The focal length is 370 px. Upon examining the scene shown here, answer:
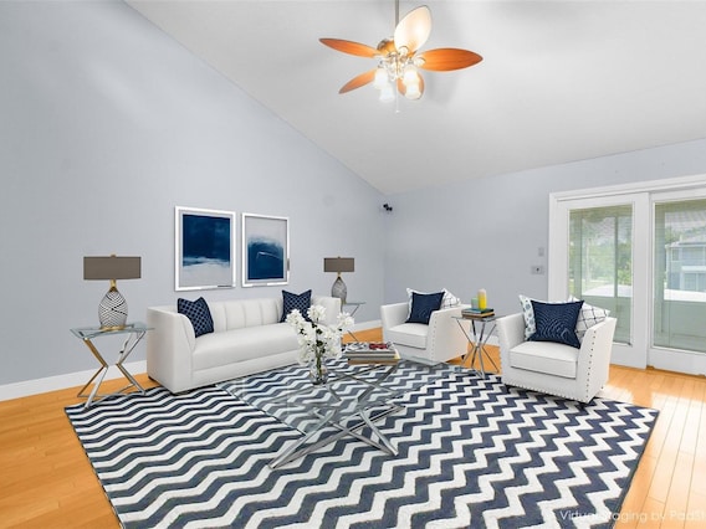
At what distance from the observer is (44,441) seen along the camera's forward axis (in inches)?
106

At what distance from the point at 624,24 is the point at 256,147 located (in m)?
4.20

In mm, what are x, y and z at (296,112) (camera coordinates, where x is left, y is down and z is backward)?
(781, -2131, -5209)

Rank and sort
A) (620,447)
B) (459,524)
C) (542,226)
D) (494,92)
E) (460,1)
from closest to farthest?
(459,524)
(620,447)
(460,1)
(494,92)
(542,226)

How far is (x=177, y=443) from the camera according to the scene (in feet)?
8.40

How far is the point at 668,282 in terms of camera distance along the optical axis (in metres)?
4.01

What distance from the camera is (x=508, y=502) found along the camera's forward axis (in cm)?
185

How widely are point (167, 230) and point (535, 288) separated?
15.4 ft

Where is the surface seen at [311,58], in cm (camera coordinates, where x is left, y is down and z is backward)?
(46, -230, -415)

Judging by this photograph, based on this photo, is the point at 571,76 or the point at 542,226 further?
the point at 542,226

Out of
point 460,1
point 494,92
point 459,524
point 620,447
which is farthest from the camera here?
point 494,92

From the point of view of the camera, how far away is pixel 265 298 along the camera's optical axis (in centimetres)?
486

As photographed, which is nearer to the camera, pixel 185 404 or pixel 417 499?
pixel 417 499

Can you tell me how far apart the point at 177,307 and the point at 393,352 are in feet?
8.38

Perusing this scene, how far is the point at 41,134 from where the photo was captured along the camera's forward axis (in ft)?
12.0

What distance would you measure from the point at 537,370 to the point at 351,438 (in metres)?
1.79

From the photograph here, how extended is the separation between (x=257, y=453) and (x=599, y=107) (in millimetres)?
4388

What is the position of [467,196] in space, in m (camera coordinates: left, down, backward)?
(-1.77, -1.04, -5.60)

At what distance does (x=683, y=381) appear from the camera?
3648mm

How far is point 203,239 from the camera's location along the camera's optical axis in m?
4.68

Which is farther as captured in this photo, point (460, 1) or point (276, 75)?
point (276, 75)

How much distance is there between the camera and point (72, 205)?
3822mm

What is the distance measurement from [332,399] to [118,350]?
272 cm
